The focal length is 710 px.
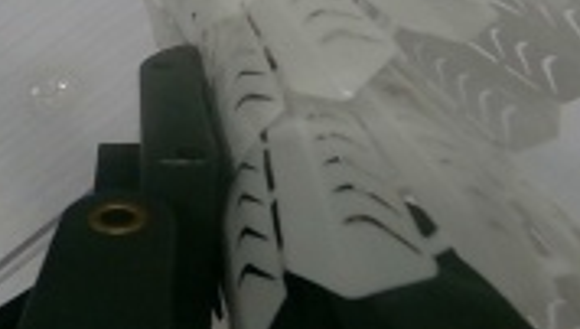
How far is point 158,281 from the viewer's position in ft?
0.212

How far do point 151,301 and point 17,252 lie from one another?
175mm

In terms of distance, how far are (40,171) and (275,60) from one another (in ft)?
0.525

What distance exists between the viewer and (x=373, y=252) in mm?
72

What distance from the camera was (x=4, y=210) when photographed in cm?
22.5

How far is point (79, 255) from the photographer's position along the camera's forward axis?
6.6 cm

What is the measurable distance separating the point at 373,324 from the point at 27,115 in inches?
7.93

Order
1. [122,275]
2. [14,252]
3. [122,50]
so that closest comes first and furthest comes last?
1. [122,275]
2. [14,252]
3. [122,50]

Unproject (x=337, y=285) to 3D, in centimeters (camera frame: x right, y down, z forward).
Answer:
(0.4, 1.1, 7.0)

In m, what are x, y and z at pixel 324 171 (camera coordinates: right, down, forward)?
(0.003, 0.001, 0.079)

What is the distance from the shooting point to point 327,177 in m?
0.078

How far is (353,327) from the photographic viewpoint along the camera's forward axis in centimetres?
6.6

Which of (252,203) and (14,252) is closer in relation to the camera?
(252,203)

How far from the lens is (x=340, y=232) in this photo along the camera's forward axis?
0.073m

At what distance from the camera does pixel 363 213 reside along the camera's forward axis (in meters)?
0.075

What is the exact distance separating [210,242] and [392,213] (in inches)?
0.79

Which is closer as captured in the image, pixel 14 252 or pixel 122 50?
pixel 14 252

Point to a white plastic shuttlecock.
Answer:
[311, 8]
